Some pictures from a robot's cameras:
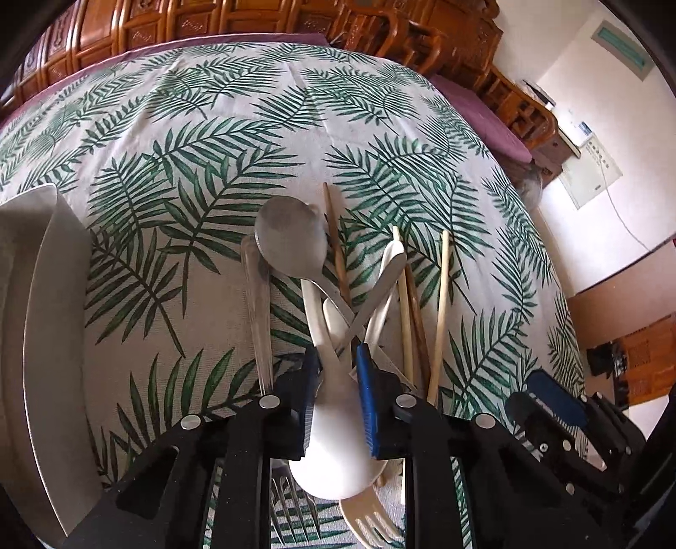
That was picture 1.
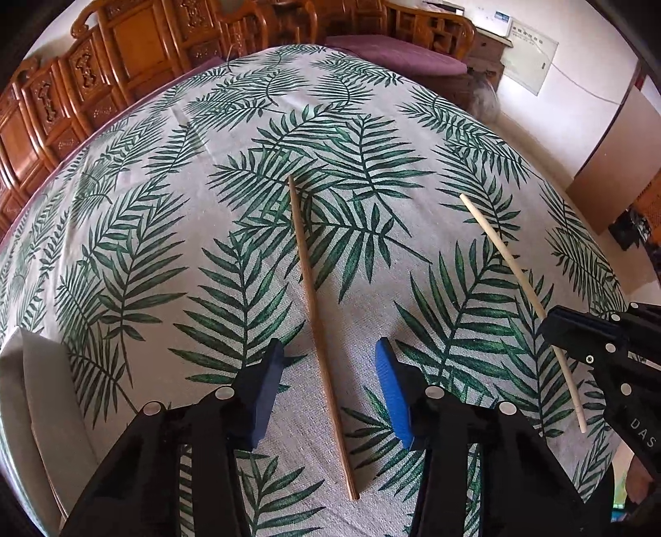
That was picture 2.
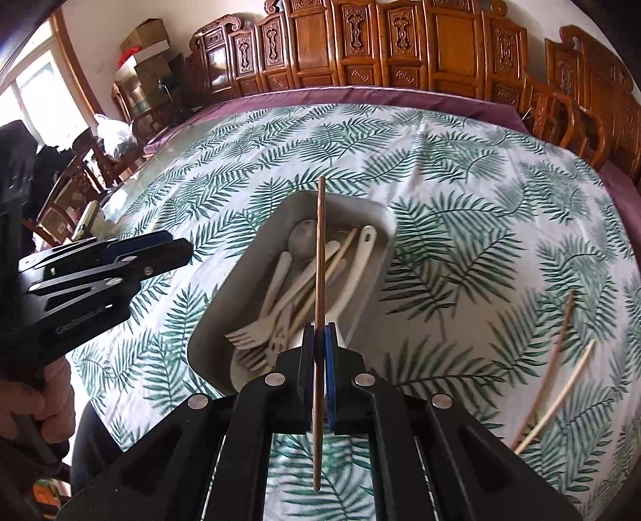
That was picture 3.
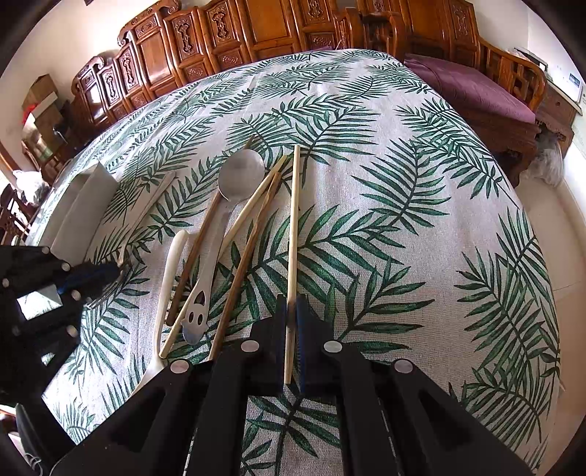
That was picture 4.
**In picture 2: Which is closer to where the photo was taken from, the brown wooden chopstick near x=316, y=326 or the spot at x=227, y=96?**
brown wooden chopstick near x=316, y=326

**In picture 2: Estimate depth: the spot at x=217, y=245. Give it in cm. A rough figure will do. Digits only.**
15

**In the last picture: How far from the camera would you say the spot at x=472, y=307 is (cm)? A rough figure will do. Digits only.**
10

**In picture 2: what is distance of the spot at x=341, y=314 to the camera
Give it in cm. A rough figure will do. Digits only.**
14

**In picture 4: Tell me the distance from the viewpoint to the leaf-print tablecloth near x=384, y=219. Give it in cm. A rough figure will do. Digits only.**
15

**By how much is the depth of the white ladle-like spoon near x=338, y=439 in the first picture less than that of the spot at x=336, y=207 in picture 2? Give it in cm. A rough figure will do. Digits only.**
7

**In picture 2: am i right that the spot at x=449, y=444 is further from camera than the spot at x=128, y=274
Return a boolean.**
false

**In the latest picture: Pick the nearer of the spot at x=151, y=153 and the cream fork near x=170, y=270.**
cream fork near x=170, y=270

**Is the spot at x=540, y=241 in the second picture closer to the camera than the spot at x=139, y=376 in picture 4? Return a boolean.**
false

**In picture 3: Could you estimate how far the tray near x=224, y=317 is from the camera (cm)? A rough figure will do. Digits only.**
21

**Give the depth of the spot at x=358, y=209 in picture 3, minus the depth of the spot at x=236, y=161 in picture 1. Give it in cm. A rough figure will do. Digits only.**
7

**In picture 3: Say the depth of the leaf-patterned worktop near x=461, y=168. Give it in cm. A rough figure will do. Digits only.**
31

